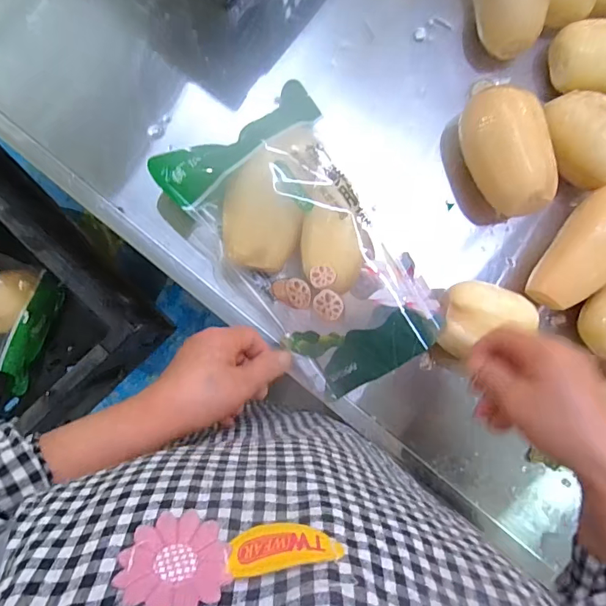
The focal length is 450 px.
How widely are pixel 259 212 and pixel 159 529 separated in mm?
303

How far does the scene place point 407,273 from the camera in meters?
0.438

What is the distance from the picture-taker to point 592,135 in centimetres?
45.0

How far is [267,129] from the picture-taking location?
44.4 centimetres

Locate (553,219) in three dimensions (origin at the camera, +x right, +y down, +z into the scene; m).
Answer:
(0.280, -0.094, 0.519)

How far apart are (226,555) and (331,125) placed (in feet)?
1.416

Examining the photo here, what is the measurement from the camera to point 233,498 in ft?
0.628

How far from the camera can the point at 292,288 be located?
0.410 m

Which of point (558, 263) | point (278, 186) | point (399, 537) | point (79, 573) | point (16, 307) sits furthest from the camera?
point (16, 307)

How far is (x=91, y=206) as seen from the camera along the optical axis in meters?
0.445

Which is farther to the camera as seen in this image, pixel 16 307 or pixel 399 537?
pixel 16 307

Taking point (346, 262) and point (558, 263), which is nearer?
point (346, 262)

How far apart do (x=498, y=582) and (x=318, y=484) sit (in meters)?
0.083

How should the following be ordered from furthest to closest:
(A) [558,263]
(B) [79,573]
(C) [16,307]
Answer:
(C) [16,307]
(A) [558,263]
(B) [79,573]

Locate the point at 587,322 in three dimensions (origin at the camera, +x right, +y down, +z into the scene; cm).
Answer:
(28.9, 2.0, 47.4)

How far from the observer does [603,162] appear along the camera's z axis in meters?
0.454

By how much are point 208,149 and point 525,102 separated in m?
0.304

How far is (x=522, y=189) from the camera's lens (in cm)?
44.3

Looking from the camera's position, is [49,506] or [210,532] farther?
[49,506]

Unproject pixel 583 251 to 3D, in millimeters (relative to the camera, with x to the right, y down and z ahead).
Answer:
(273, -50, 453)

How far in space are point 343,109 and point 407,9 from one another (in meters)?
0.139

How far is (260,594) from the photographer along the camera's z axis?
0.508ft

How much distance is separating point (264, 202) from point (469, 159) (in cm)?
22.0
